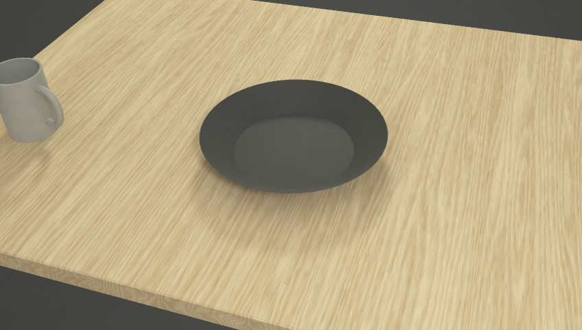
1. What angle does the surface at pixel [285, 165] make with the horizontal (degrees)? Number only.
0
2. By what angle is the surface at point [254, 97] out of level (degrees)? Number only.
37
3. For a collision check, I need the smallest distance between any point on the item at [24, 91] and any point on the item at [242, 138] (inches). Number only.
8
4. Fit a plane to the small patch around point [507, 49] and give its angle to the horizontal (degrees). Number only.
0
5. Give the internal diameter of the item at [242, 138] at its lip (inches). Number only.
10
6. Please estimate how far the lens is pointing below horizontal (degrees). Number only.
40
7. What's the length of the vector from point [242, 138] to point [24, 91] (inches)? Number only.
12
